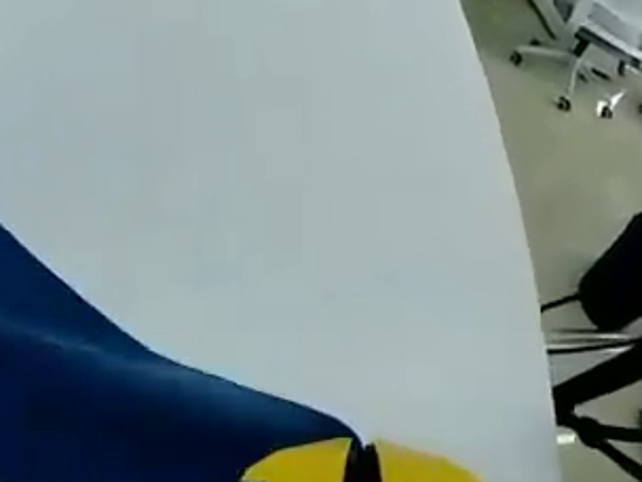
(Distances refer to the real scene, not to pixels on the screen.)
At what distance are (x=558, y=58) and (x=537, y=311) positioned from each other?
2226mm

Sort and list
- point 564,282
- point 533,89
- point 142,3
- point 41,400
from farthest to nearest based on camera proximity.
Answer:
1. point 533,89
2. point 564,282
3. point 142,3
4. point 41,400

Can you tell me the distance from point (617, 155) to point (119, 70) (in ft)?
6.850

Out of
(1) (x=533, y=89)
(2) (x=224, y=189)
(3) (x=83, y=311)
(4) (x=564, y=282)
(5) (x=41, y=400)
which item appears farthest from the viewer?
(1) (x=533, y=89)

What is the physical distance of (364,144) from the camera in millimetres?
217

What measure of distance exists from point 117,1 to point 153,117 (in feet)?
0.436

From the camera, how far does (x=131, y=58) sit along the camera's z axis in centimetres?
22.0

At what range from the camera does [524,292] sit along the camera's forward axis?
0.615 feet

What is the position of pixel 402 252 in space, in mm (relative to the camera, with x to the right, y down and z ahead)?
(34, 5, 185)

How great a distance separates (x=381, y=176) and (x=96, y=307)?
137 mm

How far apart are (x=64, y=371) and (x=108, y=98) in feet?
0.457

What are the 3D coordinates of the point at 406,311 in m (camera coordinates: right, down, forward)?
(0.033, 0.028, 0.170)

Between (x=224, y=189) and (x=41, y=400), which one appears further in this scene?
(x=224, y=189)

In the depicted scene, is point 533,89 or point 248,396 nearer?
point 248,396

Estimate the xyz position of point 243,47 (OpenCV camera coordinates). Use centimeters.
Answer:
(-4.7, -11.4, 24.3)

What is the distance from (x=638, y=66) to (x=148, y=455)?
2220 mm

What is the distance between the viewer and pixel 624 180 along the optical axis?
1584 millimetres

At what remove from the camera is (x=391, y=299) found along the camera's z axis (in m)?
0.172

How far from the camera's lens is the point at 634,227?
0.994 metres

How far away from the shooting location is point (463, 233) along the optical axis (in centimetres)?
19.9

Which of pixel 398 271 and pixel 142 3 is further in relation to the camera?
pixel 142 3

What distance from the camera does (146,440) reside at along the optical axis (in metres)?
0.118

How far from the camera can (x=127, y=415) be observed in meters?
0.120
